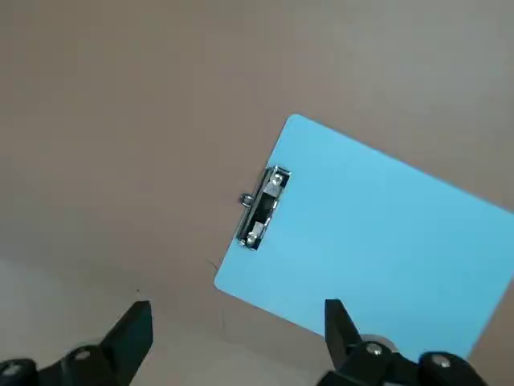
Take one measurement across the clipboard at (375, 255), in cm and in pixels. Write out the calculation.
Real size ≈ 29.4 cm
Edges: (255, 200), (494, 310)
Size in pixels = √((494 - 255)² + (310 - 200)²) = 263 px
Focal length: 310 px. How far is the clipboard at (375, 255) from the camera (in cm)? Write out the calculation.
Depth = focal length · real size / size in pixels = 310 · 29.4 / 263 = 34.7 cm
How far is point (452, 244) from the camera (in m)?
0.342
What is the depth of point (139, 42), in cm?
33.7
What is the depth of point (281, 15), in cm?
32.6
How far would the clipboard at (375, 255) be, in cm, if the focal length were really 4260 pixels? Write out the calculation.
Depth = focal length · real size / size in pixels = 4260 · 29.4 / 263 = 476.2 cm
